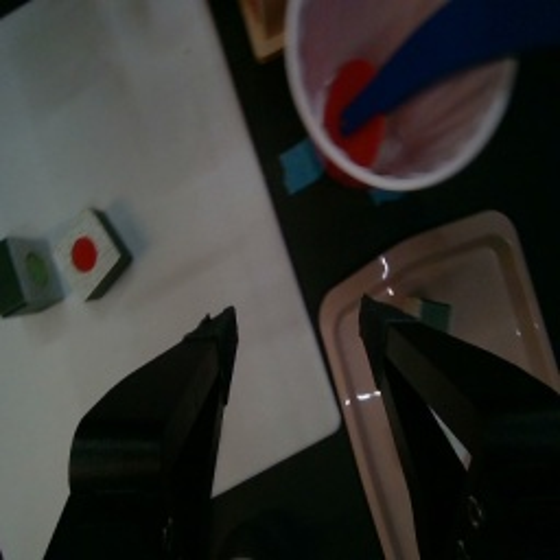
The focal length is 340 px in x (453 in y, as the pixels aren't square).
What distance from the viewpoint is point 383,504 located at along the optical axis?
0.839 feet

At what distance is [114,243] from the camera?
244mm

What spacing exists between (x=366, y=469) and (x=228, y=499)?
10.6 cm

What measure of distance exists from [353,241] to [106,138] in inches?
7.70

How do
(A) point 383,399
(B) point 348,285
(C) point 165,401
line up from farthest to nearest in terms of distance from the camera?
(B) point 348,285 > (A) point 383,399 > (C) point 165,401

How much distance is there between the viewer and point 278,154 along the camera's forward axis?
0.257 meters

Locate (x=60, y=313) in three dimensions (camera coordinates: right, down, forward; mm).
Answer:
(-169, 19, 258)

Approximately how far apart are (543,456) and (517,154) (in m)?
0.245

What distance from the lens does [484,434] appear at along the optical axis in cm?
7.0

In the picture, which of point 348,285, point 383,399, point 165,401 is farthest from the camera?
point 348,285

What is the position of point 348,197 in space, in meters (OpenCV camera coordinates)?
(0.050, -0.047, 0.257)

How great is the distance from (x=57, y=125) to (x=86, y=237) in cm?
7.4

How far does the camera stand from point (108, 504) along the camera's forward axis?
69 millimetres

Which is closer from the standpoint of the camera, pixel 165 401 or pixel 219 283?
pixel 165 401

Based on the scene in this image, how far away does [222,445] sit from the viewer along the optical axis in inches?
10.18

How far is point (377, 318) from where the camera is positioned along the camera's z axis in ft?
0.406

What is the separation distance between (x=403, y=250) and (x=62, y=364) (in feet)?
0.872

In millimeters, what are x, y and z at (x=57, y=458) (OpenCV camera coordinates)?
(-172, 102, 259)

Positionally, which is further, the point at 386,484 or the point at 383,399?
the point at 386,484

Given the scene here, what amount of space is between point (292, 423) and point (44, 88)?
0.267 metres

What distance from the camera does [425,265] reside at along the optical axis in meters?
0.254

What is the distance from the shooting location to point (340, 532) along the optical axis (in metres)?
0.259
